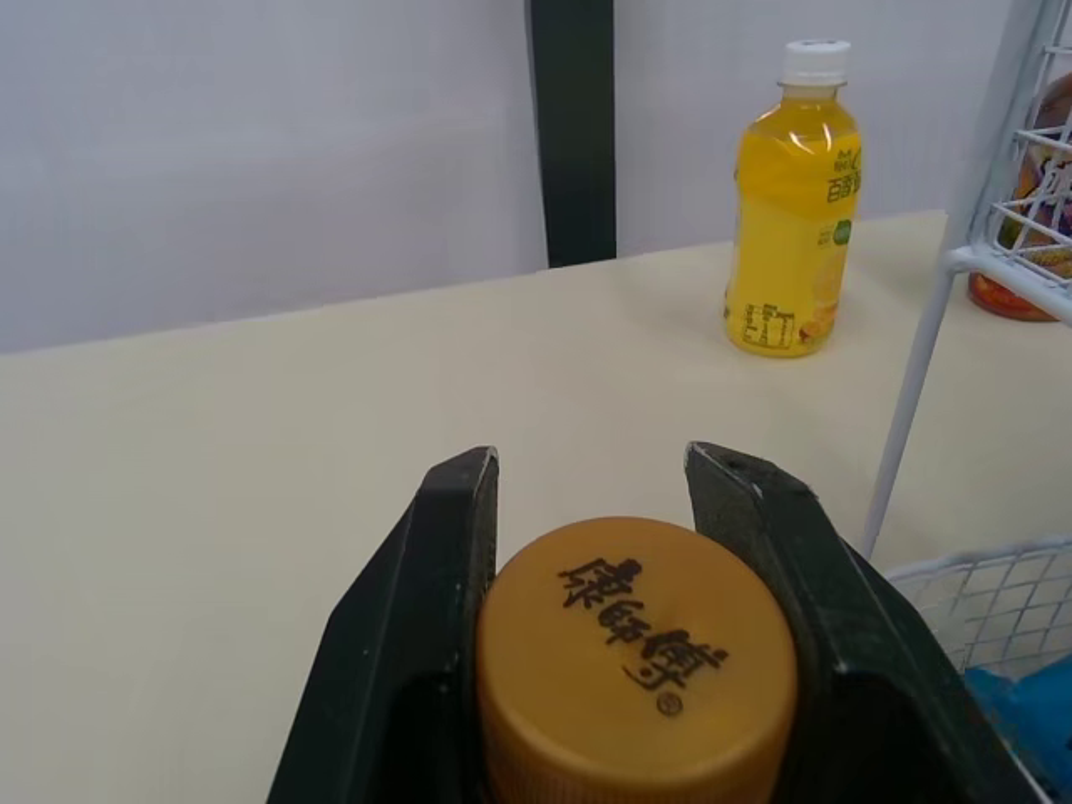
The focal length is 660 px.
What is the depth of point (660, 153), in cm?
59.5
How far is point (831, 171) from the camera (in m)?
0.31
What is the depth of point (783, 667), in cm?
6.0
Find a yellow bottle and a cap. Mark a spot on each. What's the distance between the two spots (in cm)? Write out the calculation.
Yellow bottle: pixel (798, 159), depth: about 31.2 cm
Cap: pixel (639, 662), depth: about 6.1 cm
Difference across the image: about 18.3 cm
Depth difference = 31.2 - 6.1 = 25.1 cm
Total distance = sqrt(difference across the image^2 + depth difference^2) = sqrt(18.3^2 + 25.1^2) = 31.1 cm
